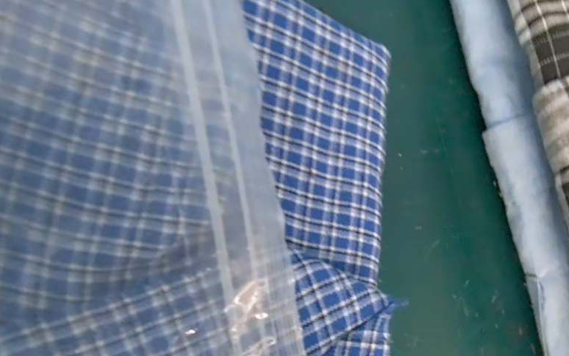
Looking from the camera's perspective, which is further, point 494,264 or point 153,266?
point 494,264

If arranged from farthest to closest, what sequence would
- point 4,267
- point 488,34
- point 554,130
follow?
point 488,34
point 554,130
point 4,267

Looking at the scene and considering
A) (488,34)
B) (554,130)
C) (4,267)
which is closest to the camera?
(4,267)

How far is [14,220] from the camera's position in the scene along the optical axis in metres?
0.143

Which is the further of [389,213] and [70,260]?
[389,213]

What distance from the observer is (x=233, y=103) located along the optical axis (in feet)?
0.541

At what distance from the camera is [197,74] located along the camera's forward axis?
0.165 meters

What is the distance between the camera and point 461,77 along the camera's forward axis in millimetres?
202

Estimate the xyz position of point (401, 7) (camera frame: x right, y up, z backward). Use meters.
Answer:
(0.046, 0.060, -0.199)

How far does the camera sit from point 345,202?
16.7 centimetres

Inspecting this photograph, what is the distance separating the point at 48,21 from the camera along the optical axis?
6.16 inches

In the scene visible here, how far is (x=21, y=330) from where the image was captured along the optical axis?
137 millimetres

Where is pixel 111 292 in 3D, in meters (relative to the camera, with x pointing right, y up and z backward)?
(-0.044, -0.030, -0.145)

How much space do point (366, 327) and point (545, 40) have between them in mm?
117

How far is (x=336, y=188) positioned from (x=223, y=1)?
0.062m

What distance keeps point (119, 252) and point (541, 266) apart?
0.149 meters

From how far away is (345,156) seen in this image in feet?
0.563

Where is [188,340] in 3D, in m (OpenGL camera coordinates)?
(-0.026, -0.043, -0.144)

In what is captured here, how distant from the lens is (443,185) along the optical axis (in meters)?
0.189

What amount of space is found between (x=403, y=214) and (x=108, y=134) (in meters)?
0.096

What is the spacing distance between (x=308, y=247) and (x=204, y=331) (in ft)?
0.129

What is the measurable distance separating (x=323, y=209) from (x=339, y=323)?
0.036 metres

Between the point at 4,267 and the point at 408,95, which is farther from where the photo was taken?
the point at 408,95
